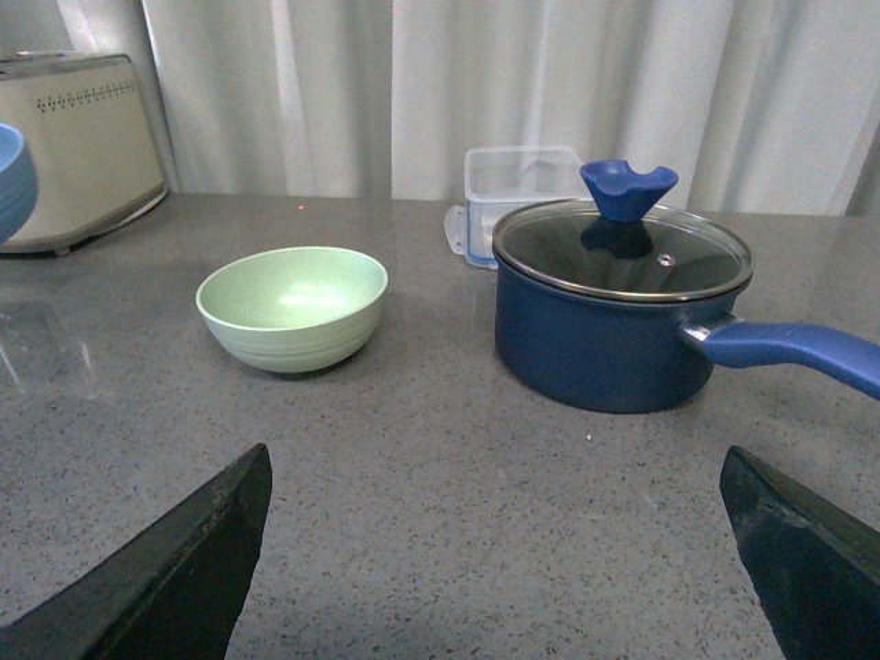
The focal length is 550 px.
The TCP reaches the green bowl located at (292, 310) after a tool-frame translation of 0.128 m to the left, 0.132 m down and 0.315 m forward.
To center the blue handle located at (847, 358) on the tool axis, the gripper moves 0.173 m to the right and 0.059 m down.
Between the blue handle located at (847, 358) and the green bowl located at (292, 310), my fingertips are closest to the blue handle.
